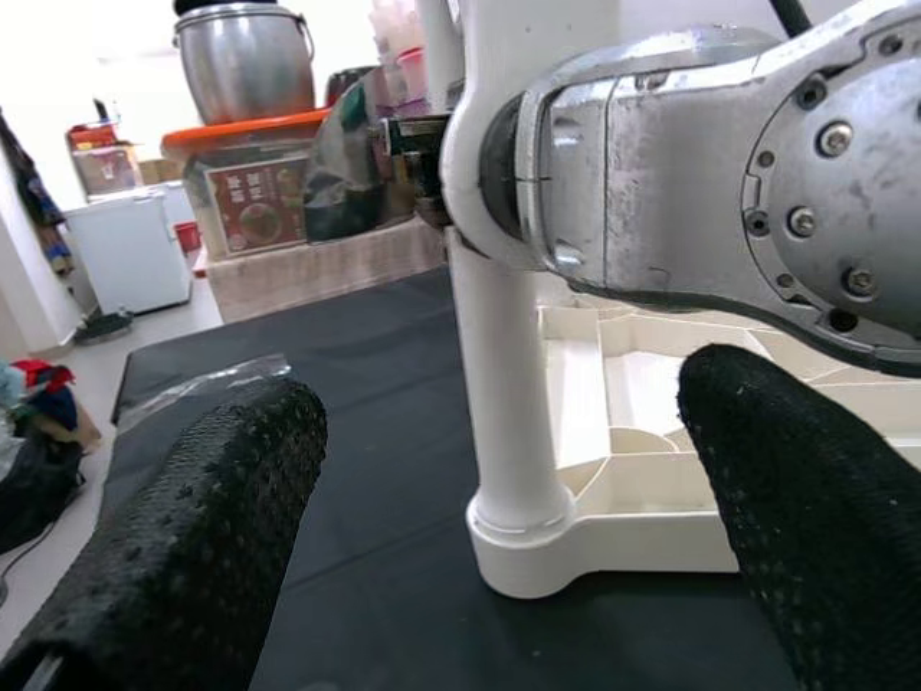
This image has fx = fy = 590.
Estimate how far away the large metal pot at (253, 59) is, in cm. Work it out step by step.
Actual span ≈ 26.7 cm
Opposite edges: (185, 68), (313, 52)
Apparent span = √((313 − 185)² + (68 − 52)²) = 129 px
Distance from the camera = focal length × actual span / apparent span = 590 × 26.7 / 129 = 122.1 cm
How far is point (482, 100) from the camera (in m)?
0.177
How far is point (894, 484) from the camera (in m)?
0.064
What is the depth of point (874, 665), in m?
0.063
